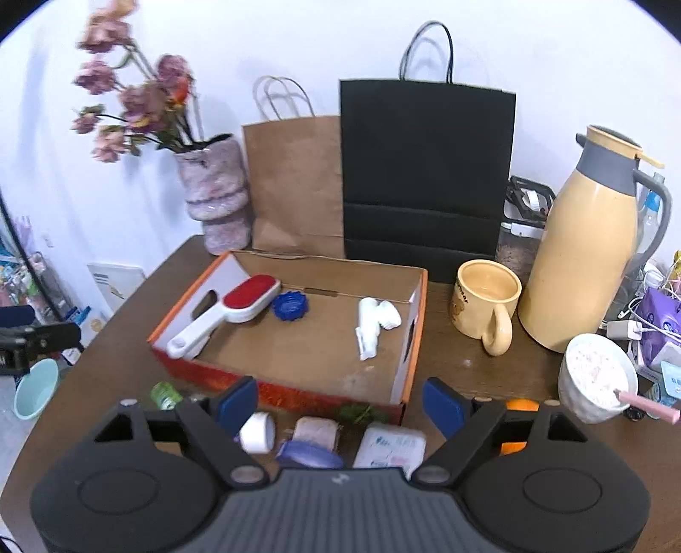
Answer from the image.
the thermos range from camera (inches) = 11.6
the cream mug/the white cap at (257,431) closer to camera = white cap
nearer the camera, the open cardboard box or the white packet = white packet
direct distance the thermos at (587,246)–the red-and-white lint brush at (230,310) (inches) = 18.8
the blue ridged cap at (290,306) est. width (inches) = 2.3
